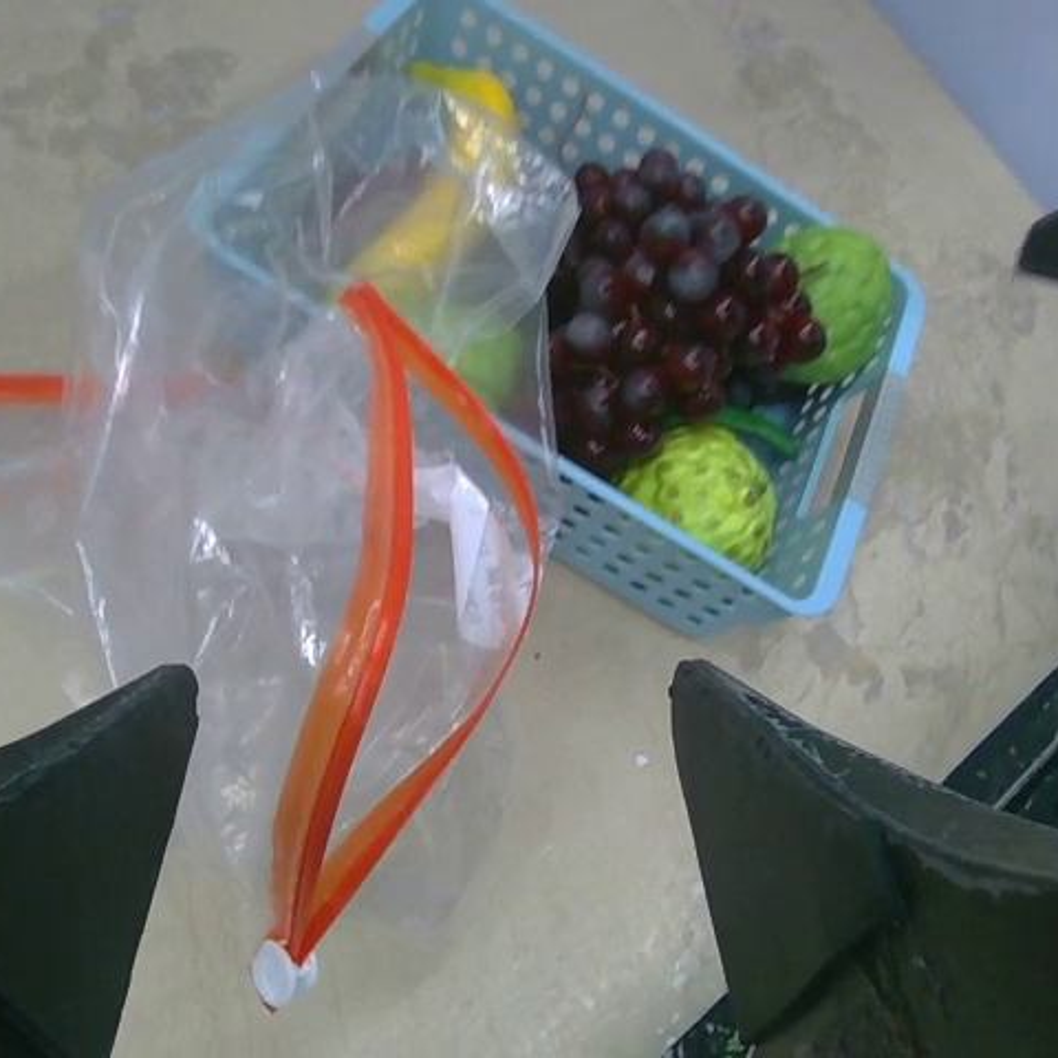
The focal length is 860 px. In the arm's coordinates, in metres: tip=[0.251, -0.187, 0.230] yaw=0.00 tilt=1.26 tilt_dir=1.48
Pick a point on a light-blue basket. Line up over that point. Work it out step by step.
Light-blue basket: pixel (583, 111)
Going straight down, the gripper lands at: (356, 761)
Offset right in the picture ≈ 0.104 m
Offset up in the picture ≈ 0.332 m
Picture right, in the arm's axes = (cos(yaw), sin(yaw)) = (cos(0.00), sin(0.00)) = (1.000, 0.000)
Picture up, in the arm's axes = (-sin(yaw), cos(yaw)) = (0.000, 1.000)
Move = offset right × picture right + offset up × picture up = 0.104 × (1.000, 0.000) + 0.332 × (0.000, 1.000) = (0.104, 0.332) m
Target = tip + move = (0.251, -0.187) + (0.104, 0.332) = (0.355, 0.145) m
Distance to move = √(0.104² + 0.332²) = 0.348 m
Lined up already (within 0.02 m)? 0.348 ≥ 0.02, so no
